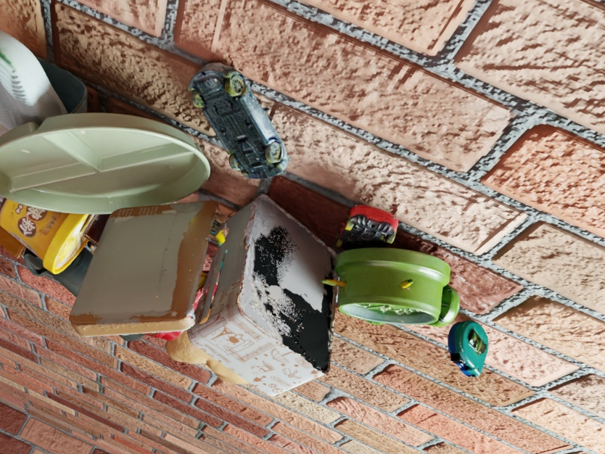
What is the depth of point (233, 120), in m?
0.587
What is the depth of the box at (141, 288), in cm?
69.6
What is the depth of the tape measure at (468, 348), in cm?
75.3
